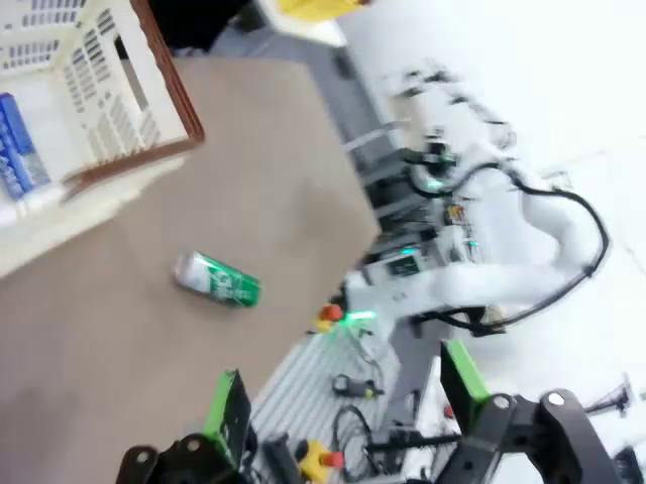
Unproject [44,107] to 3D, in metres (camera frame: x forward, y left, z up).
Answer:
(0.327, 0.359, 0.194)

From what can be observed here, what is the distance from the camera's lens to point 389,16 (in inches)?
141.34

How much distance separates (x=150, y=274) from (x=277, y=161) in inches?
16.32

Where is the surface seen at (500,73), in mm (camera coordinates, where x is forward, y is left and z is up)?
(3419, -1912, 2124)

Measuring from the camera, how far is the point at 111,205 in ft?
1.111

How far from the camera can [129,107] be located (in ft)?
1.128

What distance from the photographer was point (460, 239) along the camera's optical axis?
11.312 ft

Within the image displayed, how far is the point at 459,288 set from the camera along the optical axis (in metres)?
0.939

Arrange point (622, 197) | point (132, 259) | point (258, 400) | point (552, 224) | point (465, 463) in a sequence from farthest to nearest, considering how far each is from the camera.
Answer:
point (622, 197) → point (552, 224) → point (258, 400) → point (132, 259) → point (465, 463)

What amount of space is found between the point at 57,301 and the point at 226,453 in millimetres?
361

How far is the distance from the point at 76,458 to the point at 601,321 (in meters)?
4.375

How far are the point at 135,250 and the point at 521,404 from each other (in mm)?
471

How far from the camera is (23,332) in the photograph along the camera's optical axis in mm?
282

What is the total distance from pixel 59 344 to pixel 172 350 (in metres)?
0.162

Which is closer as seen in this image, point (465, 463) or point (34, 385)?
point (465, 463)

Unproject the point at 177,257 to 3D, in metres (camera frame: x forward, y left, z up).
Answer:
(0.495, 0.221, 0.006)

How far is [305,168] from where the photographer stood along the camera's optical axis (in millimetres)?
870

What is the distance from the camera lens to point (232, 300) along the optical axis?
54.3 centimetres

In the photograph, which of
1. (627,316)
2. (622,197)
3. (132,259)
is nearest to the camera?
(132,259)

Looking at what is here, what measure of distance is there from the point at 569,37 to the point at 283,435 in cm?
448.9

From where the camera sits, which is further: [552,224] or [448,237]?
[448,237]

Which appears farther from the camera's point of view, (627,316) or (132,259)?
(627,316)

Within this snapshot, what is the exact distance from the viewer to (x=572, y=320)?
11.461 feet
